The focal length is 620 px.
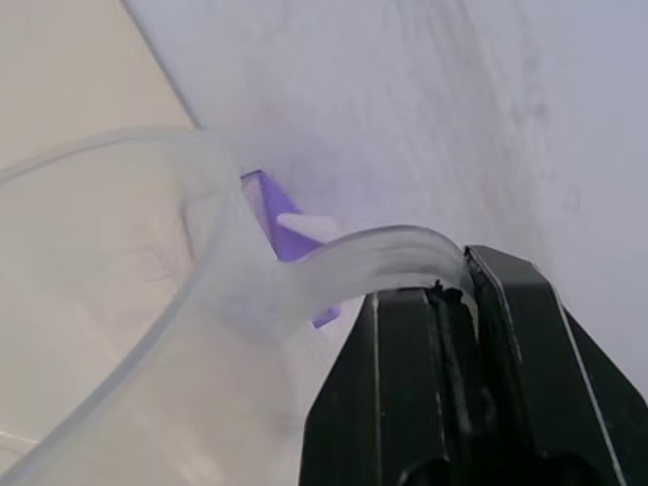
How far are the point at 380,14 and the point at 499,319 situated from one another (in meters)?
0.52

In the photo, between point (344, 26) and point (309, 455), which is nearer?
point (309, 455)

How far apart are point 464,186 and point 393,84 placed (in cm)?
11.6

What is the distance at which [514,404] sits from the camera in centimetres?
6.0

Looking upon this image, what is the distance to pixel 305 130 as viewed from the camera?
60.2 cm

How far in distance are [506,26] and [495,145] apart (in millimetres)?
103

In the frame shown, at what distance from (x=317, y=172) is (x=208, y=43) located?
0.505 feet

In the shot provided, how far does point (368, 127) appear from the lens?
1.919 ft

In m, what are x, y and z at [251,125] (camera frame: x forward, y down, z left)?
(0.613, -0.112, 0.069)

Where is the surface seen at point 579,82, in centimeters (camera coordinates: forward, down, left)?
(51.4, -13.6, -21.6)

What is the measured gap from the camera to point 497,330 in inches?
2.63

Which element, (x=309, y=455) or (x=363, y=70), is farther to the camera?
(x=363, y=70)

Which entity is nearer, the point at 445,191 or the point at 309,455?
the point at 309,455

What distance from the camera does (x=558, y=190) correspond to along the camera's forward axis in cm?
56.1

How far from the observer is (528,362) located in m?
0.06

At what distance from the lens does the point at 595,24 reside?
49.1 cm

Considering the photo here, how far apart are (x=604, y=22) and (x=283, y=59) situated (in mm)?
278

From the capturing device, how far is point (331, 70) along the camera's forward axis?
573 mm

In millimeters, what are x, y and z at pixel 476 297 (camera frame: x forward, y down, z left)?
(75, 7, -19)

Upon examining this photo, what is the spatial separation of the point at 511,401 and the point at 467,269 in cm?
2.4

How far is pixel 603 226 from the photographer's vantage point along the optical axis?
22.12 inches
